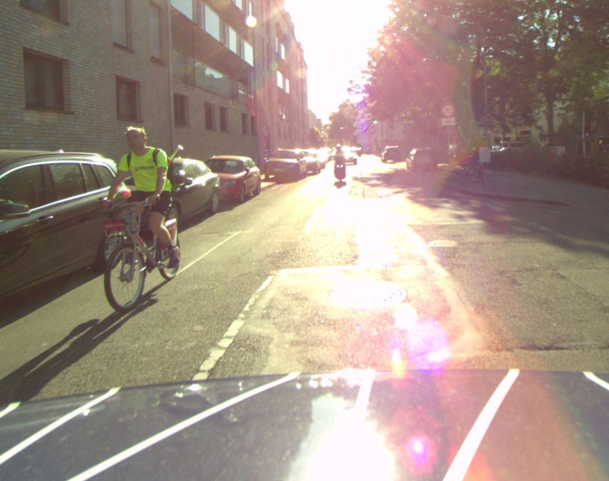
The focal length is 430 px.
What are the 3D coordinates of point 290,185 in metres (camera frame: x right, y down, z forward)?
(-0.55, -2.70, 20.83)

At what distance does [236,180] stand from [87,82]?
15.2 feet

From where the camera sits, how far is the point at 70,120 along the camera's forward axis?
10839mm

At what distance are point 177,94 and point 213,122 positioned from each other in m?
4.16

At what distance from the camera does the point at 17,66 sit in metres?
9.13

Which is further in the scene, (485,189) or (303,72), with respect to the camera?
(303,72)

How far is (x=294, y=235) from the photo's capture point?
872 centimetres

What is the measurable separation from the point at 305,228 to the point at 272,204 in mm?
4591

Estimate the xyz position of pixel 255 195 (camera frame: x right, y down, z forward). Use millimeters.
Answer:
(-1684, -1684, 15970)

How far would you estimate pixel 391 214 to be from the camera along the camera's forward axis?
31.9ft

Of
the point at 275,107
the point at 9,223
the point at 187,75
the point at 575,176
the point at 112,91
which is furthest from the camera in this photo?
the point at 275,107

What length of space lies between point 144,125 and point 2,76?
215 inches

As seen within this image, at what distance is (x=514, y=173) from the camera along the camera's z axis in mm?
17133

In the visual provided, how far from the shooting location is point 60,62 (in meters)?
10.3

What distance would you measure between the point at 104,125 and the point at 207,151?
7.55 m

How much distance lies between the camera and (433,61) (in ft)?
79.6

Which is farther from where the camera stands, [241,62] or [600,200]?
[241,62]

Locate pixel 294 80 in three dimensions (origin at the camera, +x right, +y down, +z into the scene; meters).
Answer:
(-1.02, -16.85, 43.44)

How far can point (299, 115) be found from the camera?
48636 millimetres

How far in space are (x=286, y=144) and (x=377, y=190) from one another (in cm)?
2479

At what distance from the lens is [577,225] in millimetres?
7174

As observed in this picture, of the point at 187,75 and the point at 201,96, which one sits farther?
the point at 201,96

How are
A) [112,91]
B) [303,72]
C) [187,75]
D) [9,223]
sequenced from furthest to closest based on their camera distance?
[303,72]
[187,75]
[112,91]
[9,223]
